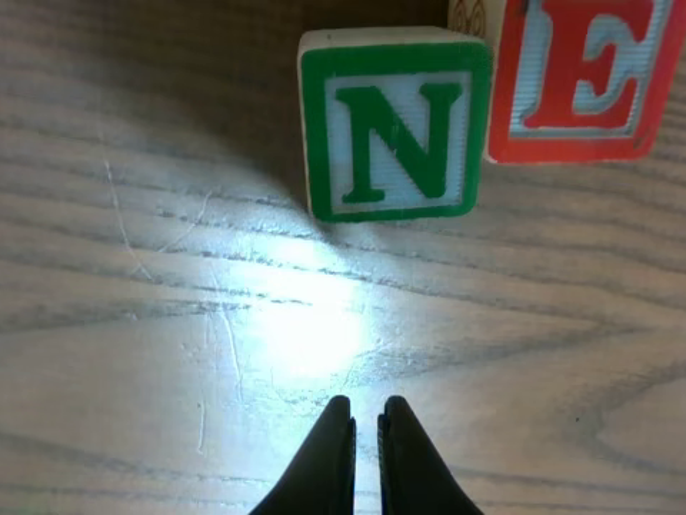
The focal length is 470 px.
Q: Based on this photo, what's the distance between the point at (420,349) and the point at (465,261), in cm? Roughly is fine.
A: 3 centimeters
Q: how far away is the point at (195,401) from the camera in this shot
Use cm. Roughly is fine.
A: 14 centimeters
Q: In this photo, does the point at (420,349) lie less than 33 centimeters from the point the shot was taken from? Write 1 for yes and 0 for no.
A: 1
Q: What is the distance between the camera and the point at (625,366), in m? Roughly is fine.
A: 0.15 meters
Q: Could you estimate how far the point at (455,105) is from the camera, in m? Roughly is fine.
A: 0.07 meters
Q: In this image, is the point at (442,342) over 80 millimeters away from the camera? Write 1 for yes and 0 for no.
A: 1
